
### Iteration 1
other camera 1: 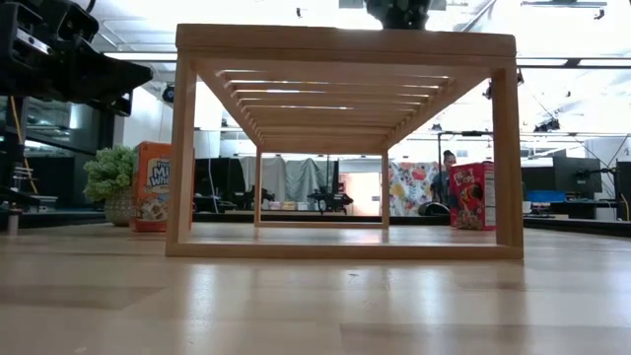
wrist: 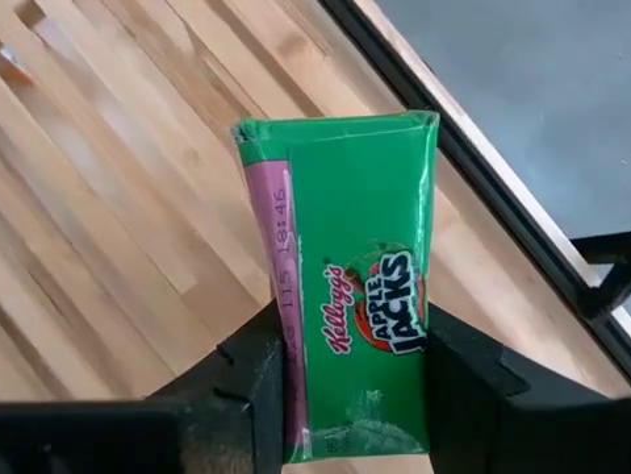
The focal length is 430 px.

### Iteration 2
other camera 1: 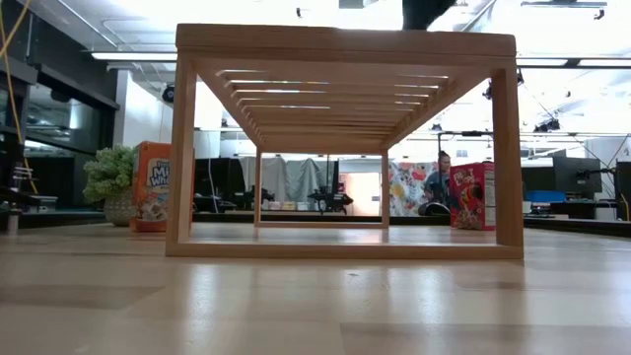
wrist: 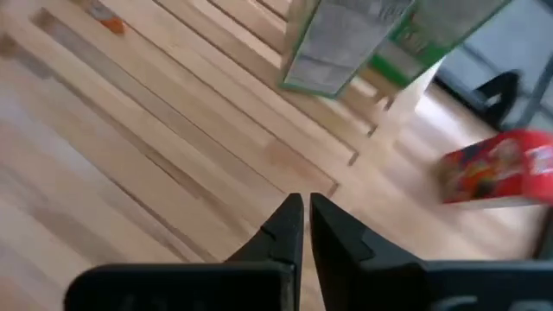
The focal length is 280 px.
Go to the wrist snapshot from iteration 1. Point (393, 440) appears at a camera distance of 8.3 cm.
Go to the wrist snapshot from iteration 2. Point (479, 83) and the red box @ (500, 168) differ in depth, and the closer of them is the red box @ (500, 168).
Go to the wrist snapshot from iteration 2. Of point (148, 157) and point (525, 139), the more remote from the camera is point (525, 139).
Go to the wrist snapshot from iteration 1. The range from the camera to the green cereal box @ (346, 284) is 7.9 cm.
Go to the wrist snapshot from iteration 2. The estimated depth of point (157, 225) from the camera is 15.7 cm.
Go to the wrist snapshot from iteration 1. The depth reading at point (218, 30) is 22.3 cm.
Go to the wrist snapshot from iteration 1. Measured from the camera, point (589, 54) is 134.5 cm away.
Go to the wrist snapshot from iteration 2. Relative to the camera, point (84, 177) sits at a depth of 15.8 cm.
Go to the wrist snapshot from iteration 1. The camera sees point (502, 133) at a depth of 129.6 cm.
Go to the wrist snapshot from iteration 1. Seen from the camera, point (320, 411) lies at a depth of 8.2 cm.
